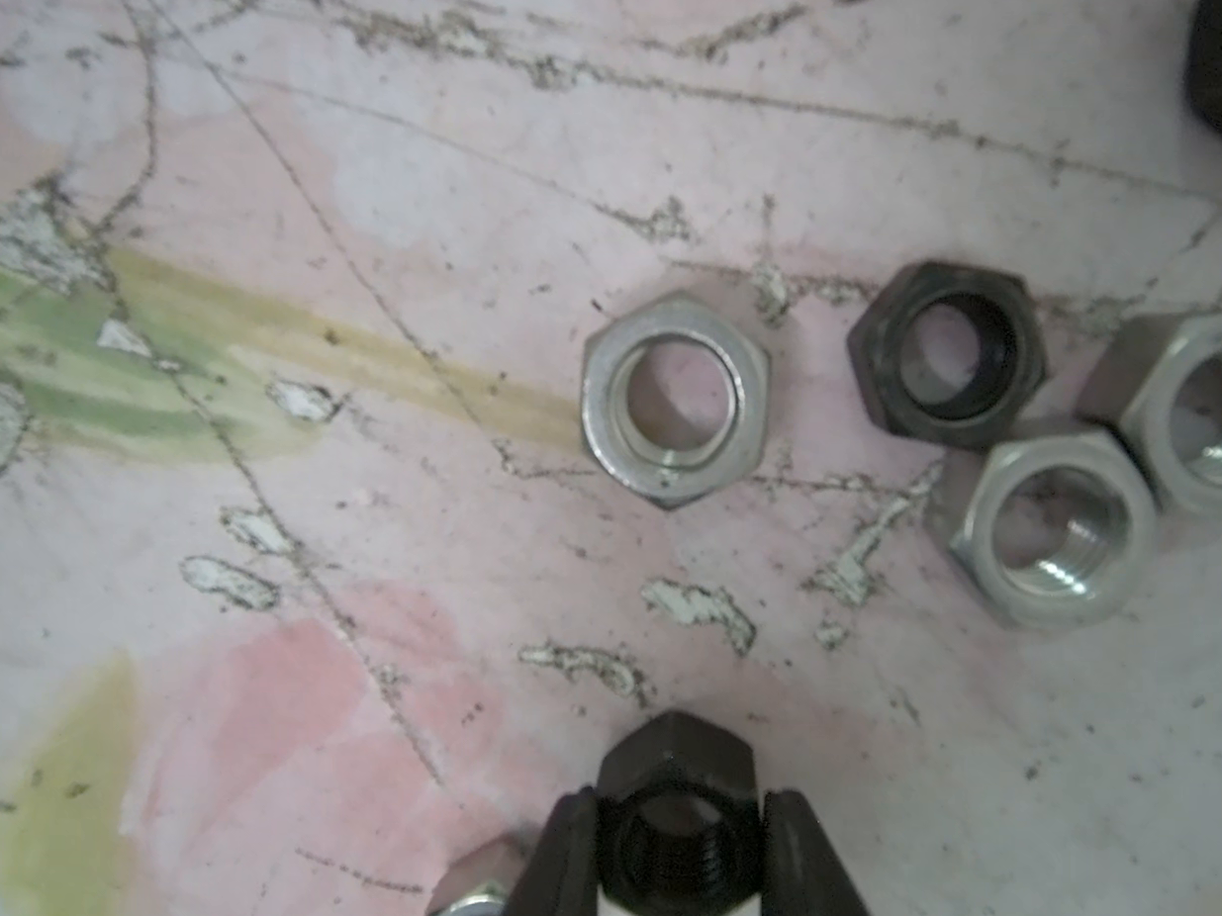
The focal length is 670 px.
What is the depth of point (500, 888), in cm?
9.9
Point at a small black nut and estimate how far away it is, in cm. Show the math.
Location: (666, 844)
Edge pixels: (600, 825), (760, 819)
Size in the image = √((760 − 600)² + (825 − 819)²) = 160 px
Actual size ≈ 2.2 cm
Depth = focal length × actual size ÷ size in the image = 670 × 2.2 ÷ 160 = 9.2 cm
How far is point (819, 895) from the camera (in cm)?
7.3
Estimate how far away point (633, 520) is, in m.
0.10
